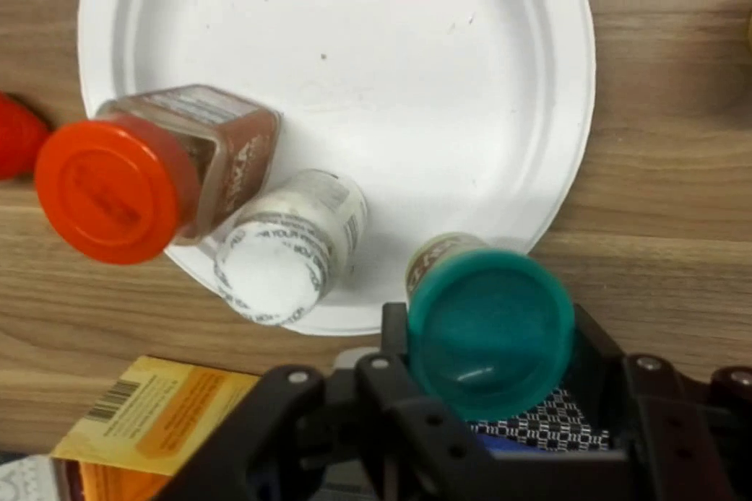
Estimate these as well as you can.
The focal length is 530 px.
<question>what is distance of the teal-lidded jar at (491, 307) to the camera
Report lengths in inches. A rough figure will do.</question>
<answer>6</answer>
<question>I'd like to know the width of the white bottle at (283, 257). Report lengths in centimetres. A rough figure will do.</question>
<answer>5</answer>
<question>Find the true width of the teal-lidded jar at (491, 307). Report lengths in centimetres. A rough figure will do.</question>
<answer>5</answer>
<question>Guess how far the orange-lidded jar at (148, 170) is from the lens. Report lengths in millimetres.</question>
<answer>151</answer>
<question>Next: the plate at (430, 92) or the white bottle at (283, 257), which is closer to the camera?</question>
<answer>white bottle</answer>
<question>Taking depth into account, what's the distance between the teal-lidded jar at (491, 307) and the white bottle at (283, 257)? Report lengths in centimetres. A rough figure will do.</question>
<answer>7</answer>
